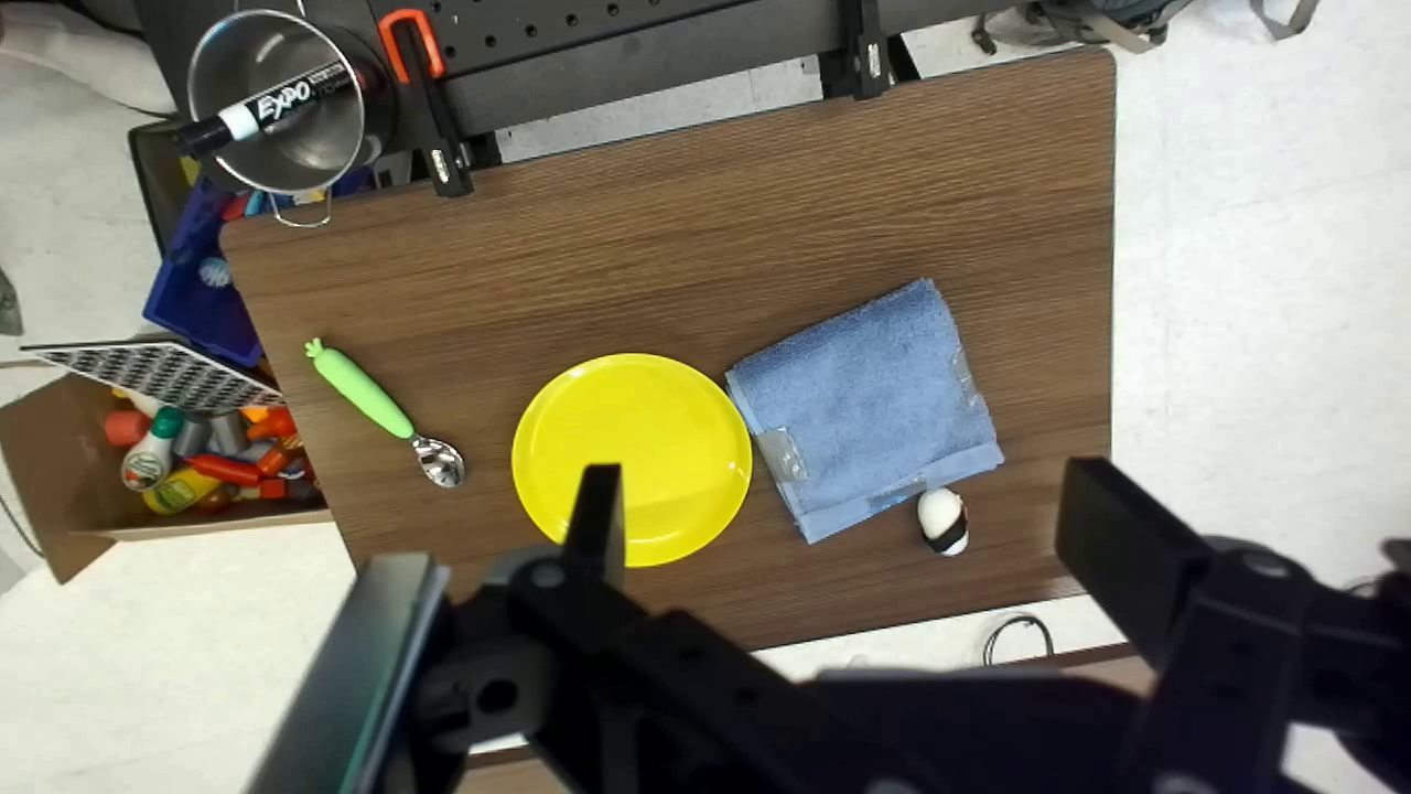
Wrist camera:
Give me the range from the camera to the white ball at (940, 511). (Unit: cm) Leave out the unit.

65.5

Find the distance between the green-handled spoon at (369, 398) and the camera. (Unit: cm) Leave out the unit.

58.9

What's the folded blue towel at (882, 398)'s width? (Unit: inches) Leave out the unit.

6.7

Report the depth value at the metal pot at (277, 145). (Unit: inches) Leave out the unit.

20.9

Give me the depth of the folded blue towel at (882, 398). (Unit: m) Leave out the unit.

0.616

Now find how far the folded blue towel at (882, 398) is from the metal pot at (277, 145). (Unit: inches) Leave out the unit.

17.9

